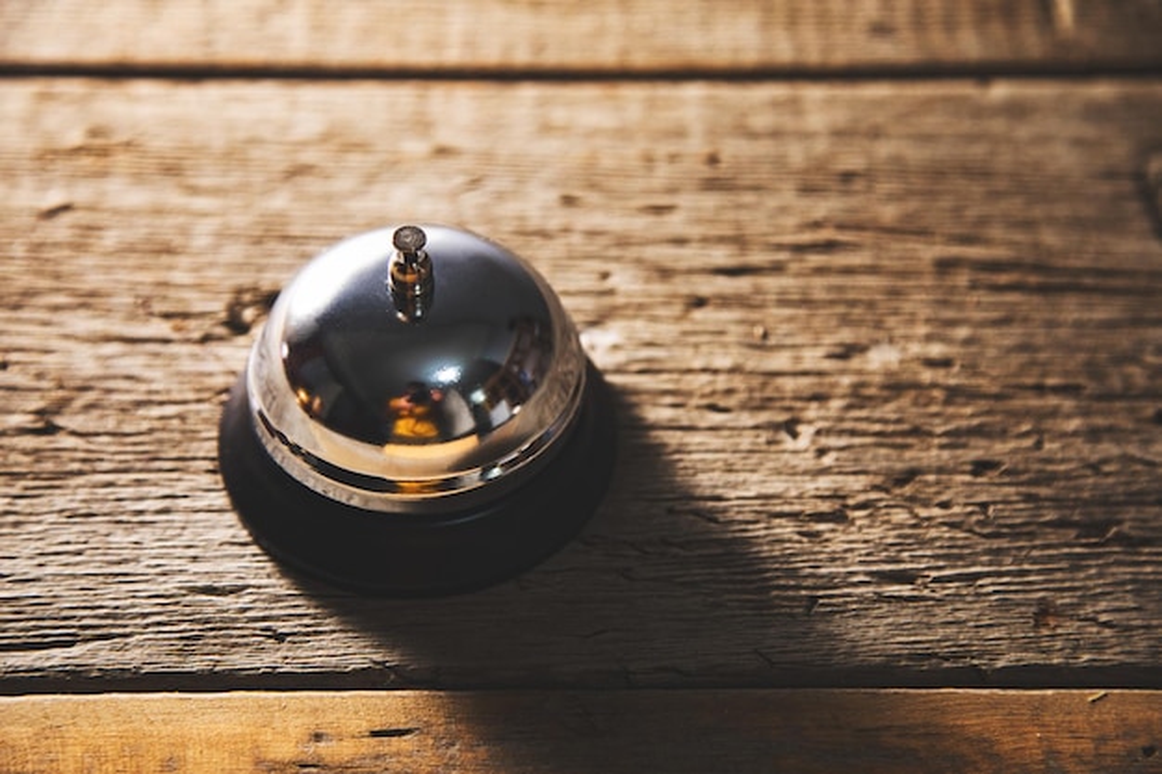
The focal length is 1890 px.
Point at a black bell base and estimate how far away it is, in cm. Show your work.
Position in the image: (426, 535)
Edge pixels: (244, 520), (600, 502)
Apparent span = sqrt((600 - 244)^2 + (520 - 502)^2) = 356 px
True span: about 7.7 cm
Distance from the camera = focal length * true span / apparent span = 1890 * 7.7 / 356 = 40.9 cm
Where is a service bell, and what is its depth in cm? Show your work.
Position in the image: (416, 418)
Edge pixels: (219, 455), (602, 381)
Apparent span = sqrt((602 - 219)^2 + (455 - 381)^2) = 390 px
True span: about 8.2 cm
Distance from the camera = focal length * true span / apparent span = 1890 * 8.2 / 390 = 39.7 cm
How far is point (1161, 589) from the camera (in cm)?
41.9
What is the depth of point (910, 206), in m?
0.49
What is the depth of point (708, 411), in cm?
44.5
